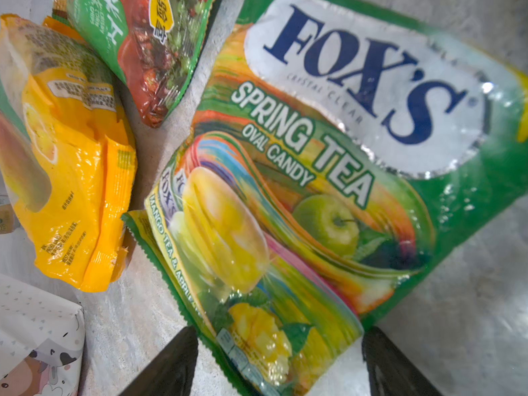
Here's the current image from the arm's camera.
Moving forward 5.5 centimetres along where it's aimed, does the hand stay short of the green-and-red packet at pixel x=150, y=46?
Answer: yes
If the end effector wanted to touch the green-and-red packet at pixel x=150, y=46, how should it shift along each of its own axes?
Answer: Shift 3.1 inches left, 4.3 inches up and 4.3 inches forward.
